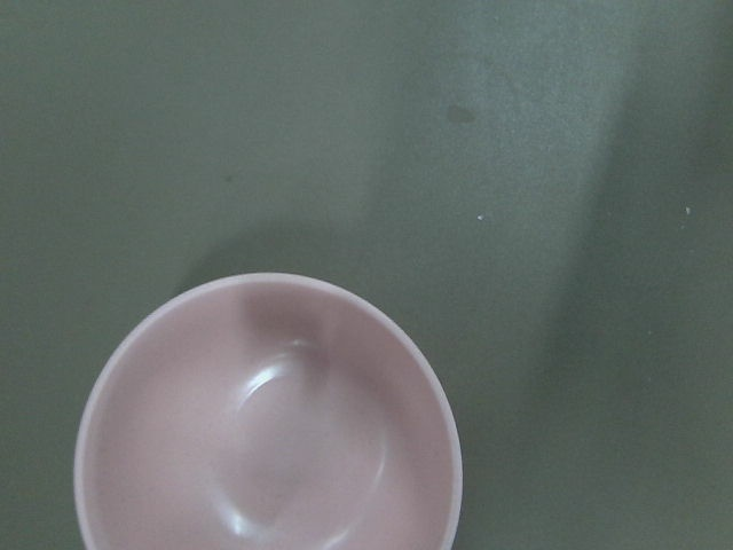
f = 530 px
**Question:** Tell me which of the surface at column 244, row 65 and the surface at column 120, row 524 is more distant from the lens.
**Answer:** surface at column 244, row 65

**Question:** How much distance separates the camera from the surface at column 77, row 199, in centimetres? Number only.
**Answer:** 25.5

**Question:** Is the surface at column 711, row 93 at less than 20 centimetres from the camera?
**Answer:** no

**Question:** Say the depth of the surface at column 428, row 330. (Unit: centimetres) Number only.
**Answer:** 23.8

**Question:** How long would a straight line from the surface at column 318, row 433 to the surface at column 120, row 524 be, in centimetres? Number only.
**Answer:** 8.2

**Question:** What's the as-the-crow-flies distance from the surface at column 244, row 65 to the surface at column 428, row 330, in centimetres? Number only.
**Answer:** 15.4

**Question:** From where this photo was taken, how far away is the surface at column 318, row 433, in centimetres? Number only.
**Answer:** 23.3

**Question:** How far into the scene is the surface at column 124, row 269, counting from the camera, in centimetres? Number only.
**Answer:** 25.0

